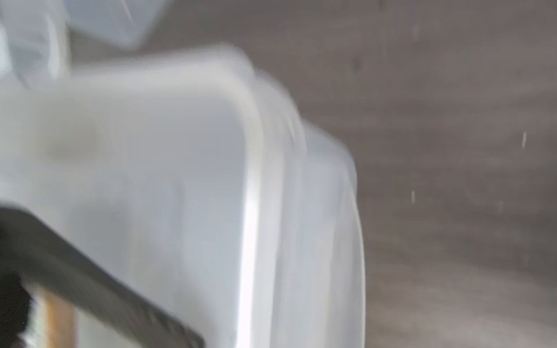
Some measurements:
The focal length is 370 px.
- Say how far the spot at pixel [505, 286] is from the spot at pixel [397, 266]. I need it in cm. Leave out the unit.
= 4.4
- Could you check if the spot at pixel [109, 298] is closer to the camera than 5.5 cm? (Y/N)
= N
- Which of the spot at pixel [526, 298] and the spot at pixel [397, 266] is at the greater distance from the camera?
= spot at pixel [397, 266]
